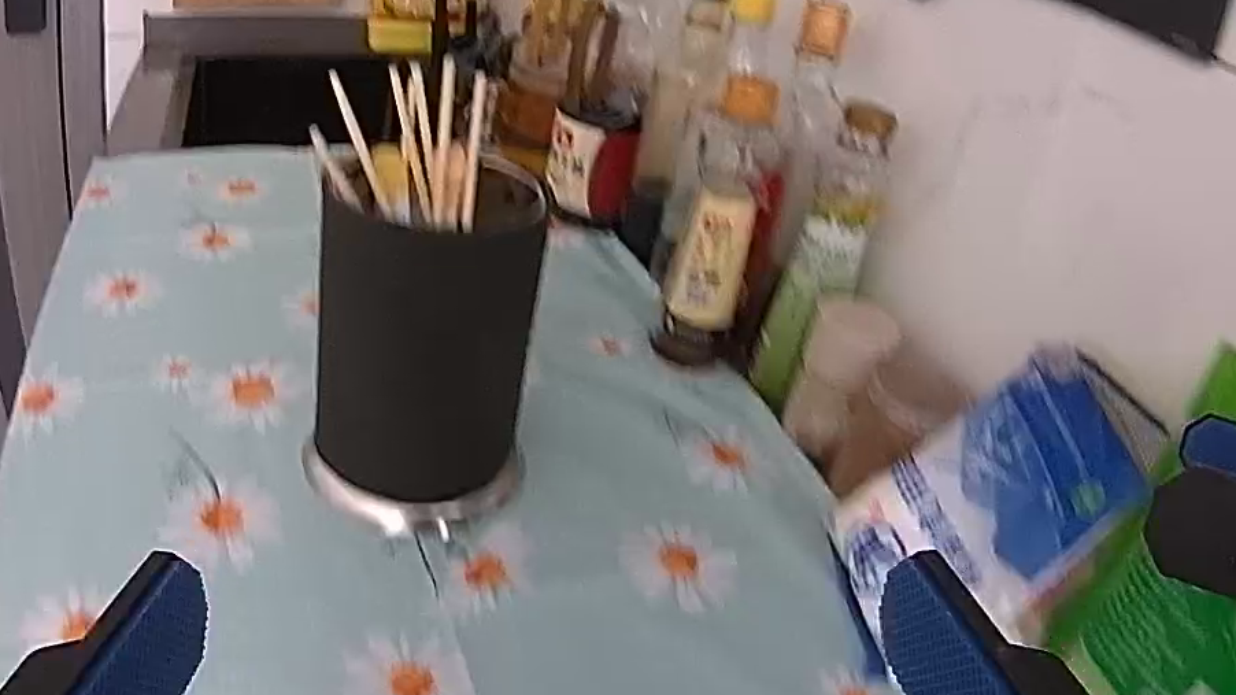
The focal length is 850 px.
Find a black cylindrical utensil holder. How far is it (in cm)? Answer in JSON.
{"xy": [426, 317], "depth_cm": 35.8}
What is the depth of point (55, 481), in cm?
38.8
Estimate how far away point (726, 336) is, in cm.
57.7
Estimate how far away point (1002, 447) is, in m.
0.38
